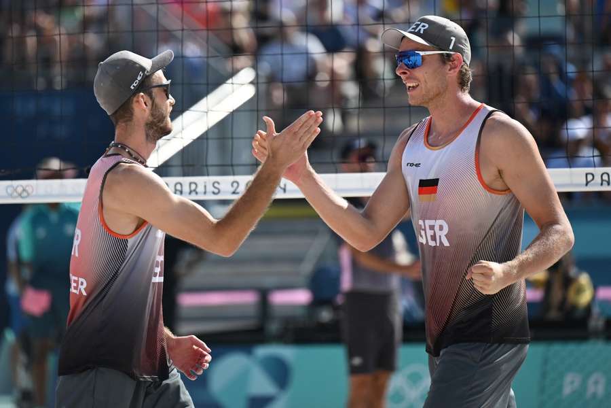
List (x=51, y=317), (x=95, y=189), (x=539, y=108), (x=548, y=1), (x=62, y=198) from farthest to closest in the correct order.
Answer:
(x=548, y=1)
(x=539, y=108)
(x=51, y=317)
(x=62, y=198)
(x=95, y=189)

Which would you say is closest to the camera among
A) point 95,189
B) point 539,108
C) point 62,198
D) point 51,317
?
point 95,189

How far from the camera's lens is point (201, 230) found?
26.4 ft

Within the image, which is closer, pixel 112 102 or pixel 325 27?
pixel 112 102

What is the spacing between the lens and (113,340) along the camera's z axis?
812 cm

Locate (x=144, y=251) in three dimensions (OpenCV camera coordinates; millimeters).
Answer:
(-660, 193, 8266)

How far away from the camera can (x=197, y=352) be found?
8945 mm

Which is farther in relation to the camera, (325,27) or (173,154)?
(325,27)

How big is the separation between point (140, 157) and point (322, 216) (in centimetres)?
125

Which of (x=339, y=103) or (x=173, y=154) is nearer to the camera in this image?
(x=173, y=154)

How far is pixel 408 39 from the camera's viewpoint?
361 inches

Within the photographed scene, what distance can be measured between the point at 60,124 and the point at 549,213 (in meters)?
9.10

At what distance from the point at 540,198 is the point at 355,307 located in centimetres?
813

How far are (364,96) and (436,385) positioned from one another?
665 inches

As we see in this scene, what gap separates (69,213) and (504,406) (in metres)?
10.2

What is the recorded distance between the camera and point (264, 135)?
916cm

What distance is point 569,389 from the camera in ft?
57.0

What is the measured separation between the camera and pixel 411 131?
9414 mm

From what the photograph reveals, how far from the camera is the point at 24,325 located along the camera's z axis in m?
18.6

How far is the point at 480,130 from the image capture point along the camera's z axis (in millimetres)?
8555

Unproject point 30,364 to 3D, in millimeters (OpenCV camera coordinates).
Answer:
(-2508, 1457, 18391)

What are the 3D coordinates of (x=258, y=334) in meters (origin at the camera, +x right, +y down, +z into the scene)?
(-0.43, 1.19, 18.42)

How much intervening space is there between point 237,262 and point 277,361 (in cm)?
590
